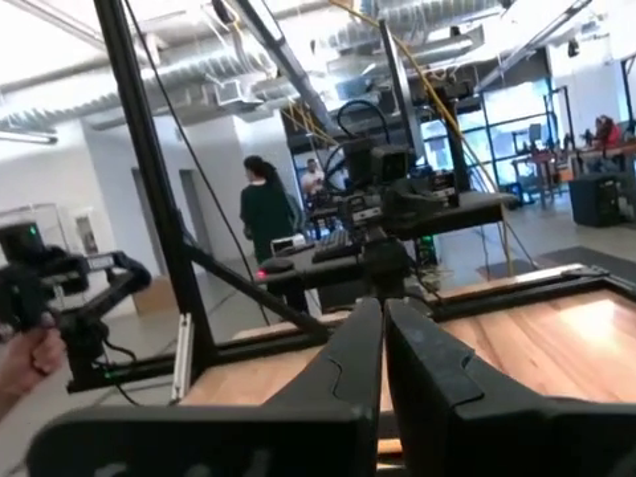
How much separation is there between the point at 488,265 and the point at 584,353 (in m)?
3.451

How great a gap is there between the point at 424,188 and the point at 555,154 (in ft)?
17.219

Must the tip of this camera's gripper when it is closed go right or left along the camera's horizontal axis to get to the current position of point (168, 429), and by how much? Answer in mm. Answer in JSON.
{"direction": "left", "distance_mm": 30}

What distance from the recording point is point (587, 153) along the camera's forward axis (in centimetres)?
467.8

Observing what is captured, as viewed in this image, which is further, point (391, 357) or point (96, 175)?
point (96, 175)

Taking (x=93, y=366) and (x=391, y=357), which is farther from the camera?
(x=93, y=366)

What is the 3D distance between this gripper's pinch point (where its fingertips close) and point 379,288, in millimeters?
670

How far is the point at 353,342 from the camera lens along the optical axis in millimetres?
79

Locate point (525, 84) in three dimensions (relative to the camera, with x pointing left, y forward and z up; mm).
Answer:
(-2505, 5026, 1864)

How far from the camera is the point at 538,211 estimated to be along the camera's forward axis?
5.225m

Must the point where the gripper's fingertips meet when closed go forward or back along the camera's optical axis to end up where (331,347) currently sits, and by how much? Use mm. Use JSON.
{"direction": "back", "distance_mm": 32}

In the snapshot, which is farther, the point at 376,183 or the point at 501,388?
the point at 376,183

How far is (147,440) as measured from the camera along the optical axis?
36mm

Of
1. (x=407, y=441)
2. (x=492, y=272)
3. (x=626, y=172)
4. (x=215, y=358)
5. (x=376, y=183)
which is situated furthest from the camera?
(x=626, y=172)

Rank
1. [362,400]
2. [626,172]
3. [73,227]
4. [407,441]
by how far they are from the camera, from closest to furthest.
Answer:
[362,400]
[407,441]
[626,172]
[73,227]

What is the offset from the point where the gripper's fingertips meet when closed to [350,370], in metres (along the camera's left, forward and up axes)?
(0.013, -0.041, -0.001)

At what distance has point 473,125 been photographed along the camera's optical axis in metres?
5.271

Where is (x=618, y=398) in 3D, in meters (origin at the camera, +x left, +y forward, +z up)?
(-0.309, 0.418, -0.164)

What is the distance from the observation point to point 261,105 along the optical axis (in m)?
5.373

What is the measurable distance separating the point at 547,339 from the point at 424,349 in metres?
0.603

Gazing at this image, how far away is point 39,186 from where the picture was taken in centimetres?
494.7

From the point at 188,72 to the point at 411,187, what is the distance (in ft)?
15.129

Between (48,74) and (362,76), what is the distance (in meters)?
3.310

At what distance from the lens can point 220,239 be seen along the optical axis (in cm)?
539.8

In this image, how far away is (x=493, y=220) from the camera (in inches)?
45.43

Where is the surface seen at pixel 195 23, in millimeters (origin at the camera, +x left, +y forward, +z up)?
(1174, 4219, 2074)

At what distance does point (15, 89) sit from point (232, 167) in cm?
227.5
